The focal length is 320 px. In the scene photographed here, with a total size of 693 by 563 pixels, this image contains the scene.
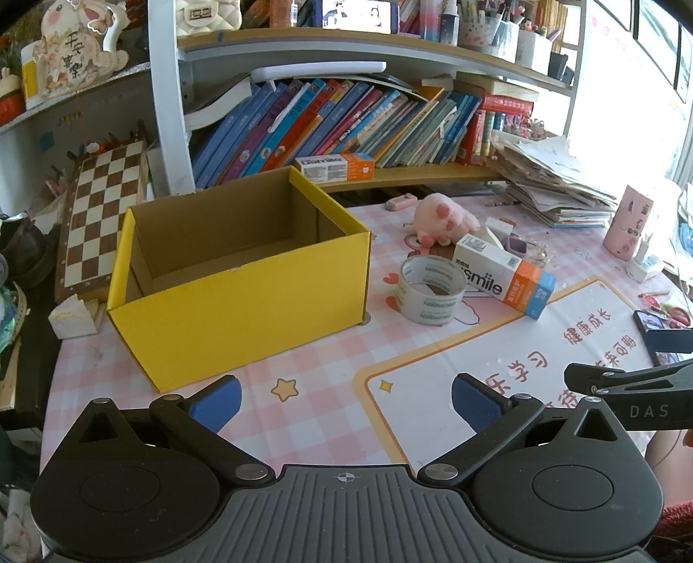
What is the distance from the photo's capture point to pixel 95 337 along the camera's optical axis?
0.327 m

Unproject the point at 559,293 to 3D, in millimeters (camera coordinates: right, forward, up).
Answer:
(335, 433, 8)

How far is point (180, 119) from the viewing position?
378mm

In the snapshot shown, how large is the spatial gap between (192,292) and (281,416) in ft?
0.450

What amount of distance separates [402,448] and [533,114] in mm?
969

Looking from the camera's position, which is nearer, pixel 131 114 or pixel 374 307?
pixel 374 307

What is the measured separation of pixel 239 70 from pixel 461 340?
2.320 ft

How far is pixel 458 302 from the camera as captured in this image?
0.362m

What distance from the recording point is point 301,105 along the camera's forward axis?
1.694 ft

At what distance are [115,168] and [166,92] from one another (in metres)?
0.161

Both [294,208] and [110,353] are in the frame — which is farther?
[294,208]

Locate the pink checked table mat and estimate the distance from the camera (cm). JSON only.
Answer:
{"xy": [312, 416], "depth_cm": 28.3}

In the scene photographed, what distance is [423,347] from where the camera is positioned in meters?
0.349

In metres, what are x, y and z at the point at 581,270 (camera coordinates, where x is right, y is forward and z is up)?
(0.437, 0.488, 0.054)

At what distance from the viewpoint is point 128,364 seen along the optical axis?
0.305m

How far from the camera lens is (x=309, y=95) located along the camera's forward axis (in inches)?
20.02

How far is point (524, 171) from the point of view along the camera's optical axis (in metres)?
0.589

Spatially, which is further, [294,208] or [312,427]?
[294,208]
